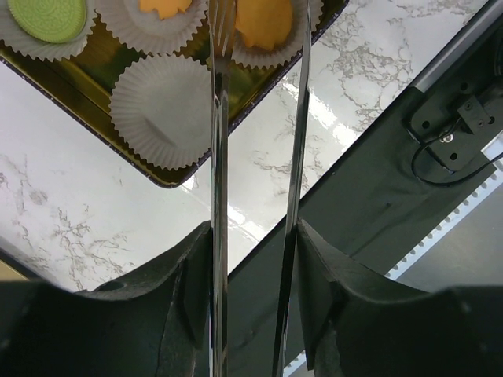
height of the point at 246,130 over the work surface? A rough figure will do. About 0 cm
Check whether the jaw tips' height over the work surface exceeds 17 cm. No
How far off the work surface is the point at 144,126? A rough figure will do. About 2 cm
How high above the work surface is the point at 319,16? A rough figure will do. About 4 cm
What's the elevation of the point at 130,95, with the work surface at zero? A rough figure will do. About 3 cm
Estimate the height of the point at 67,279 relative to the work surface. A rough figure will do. About 0 cm
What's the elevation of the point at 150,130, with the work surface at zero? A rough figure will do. About 2 cm
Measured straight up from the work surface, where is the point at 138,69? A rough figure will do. About 3 cm
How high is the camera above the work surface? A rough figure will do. About 25 cm
